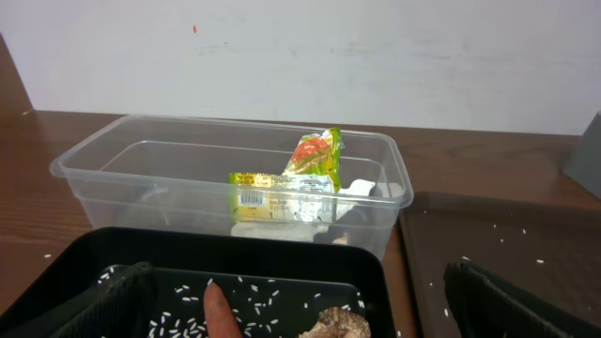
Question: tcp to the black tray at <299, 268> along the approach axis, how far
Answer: 14.4 centimeters

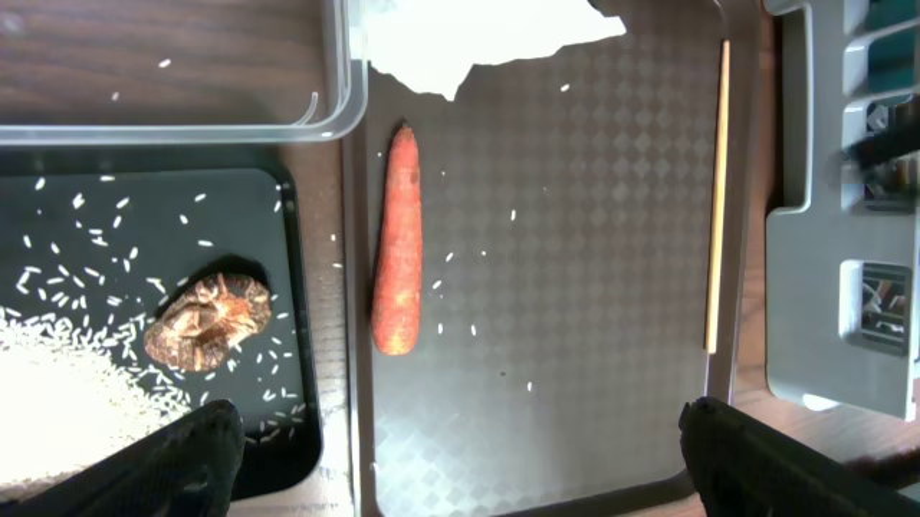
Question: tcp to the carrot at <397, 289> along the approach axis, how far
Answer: 16.9 centimeters

